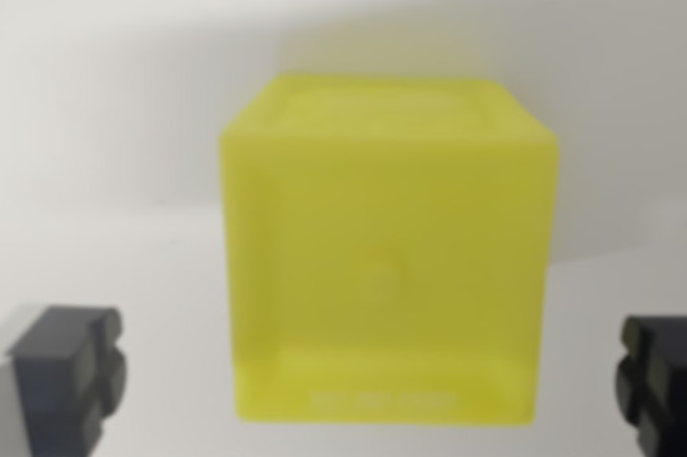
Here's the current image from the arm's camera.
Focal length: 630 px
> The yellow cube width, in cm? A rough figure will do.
5 centimeters
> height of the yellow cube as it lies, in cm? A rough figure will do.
5 centimeters
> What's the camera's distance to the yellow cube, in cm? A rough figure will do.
11 centimeters
